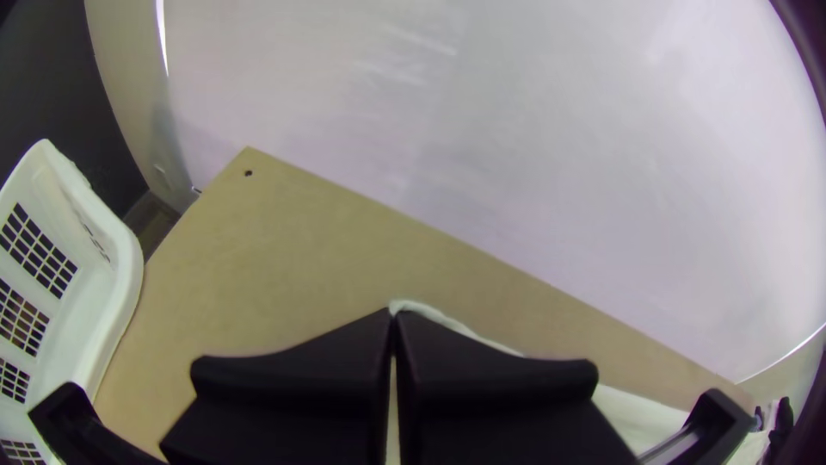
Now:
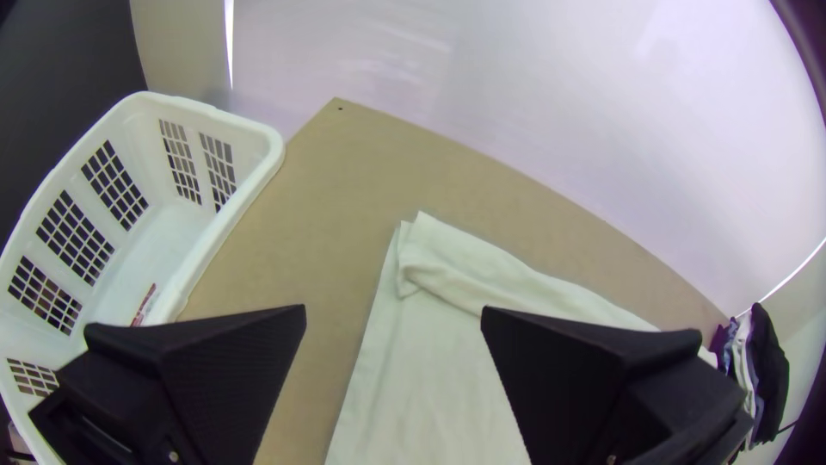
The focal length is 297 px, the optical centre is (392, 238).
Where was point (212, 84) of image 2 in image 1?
[159, 103]
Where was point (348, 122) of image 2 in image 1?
[255, 206]
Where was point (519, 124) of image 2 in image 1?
[565, 192]
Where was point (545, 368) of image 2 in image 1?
on the gripper
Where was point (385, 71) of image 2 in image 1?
[347, 92]
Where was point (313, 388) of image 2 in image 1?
out of view
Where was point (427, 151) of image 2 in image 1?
[395, 274]
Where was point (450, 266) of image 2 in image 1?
out of view
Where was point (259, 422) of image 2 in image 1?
on the gripper
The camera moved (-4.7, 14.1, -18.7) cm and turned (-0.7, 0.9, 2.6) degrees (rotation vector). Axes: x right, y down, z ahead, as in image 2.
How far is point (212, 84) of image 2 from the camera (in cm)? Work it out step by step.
Match in image 1: (159, 103)
Lens distortion: too large to triangulate
Depth by eye: about 62.9 cm
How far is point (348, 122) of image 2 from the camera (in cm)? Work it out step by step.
Match in image 1: (255, 206)
Lens distortion: too large to triangulate
Depth by eye: about 39.4 cm
